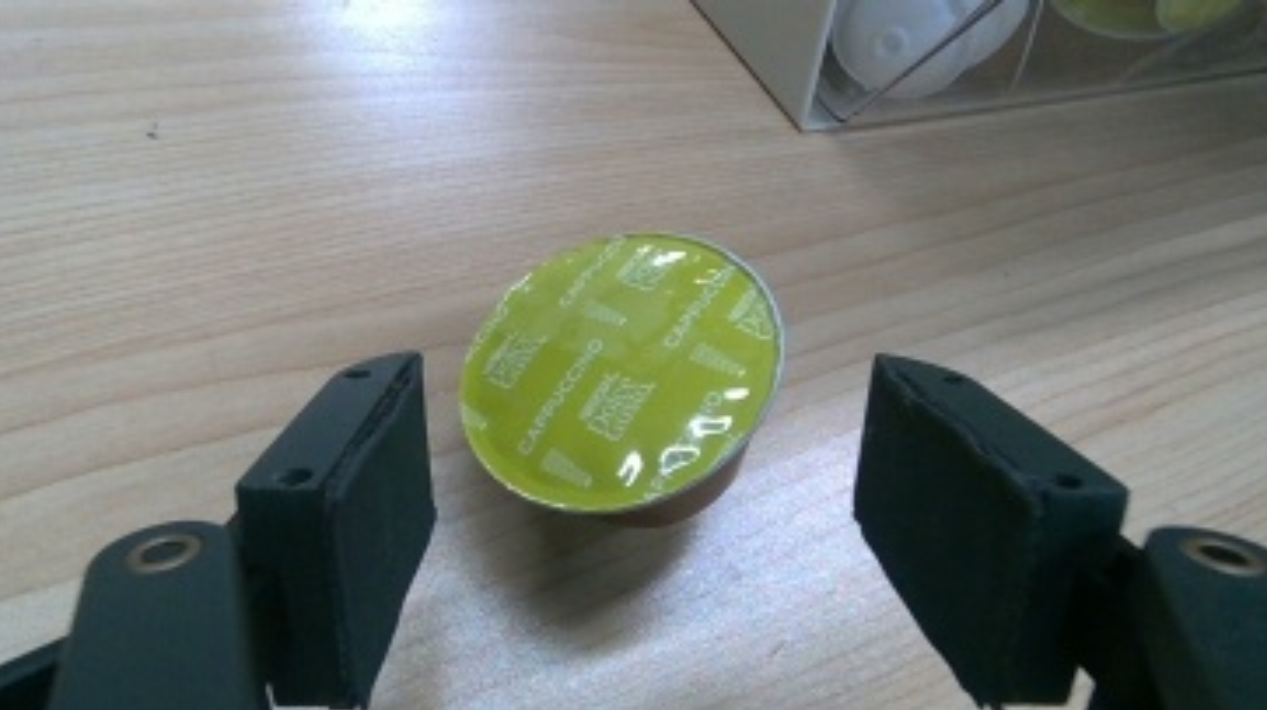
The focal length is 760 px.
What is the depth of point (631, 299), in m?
0.126
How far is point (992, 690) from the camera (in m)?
0.080
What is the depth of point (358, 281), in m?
0.168
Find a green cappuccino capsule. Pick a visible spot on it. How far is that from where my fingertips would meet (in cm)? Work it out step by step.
Where the fingertips would meet: pixel (666, 433), depth ≈ 11.2 cm
Green cappuccino capsule: pixel (621, 372), depth ≈ 11.8 cm
Forward = object depth - fingertip depth = 11.8 - 11.2 = 0.6 cm
Right of the fingertips ≈ -0.6 cm
Down from the fingertips ≈ -0.9 cm
Straight-line distance = sqrt(forward^2 + right^2 + down^2) = sqrt(0.6^2 + (-0.6)^2 + (-0.9)^2) = 1.2 cm
